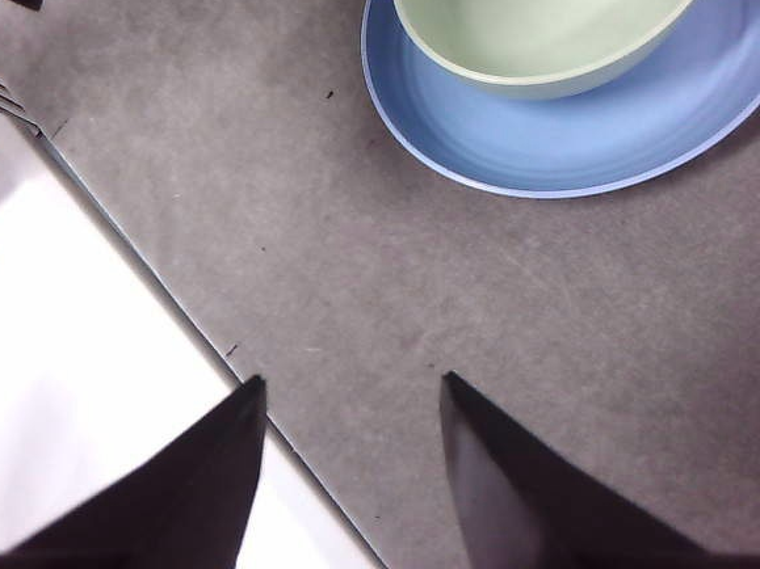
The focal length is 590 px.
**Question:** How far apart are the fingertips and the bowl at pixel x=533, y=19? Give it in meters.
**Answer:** 0.255

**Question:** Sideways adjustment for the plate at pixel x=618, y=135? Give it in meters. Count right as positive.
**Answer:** +0.122

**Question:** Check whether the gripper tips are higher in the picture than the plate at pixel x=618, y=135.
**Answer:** no

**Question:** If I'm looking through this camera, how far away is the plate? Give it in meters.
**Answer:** 0.271

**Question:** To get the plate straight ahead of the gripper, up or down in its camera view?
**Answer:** up

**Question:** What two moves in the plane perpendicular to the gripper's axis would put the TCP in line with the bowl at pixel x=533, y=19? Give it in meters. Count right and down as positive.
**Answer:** (+0.094, -0.074)

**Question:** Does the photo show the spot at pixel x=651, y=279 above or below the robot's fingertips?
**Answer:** above

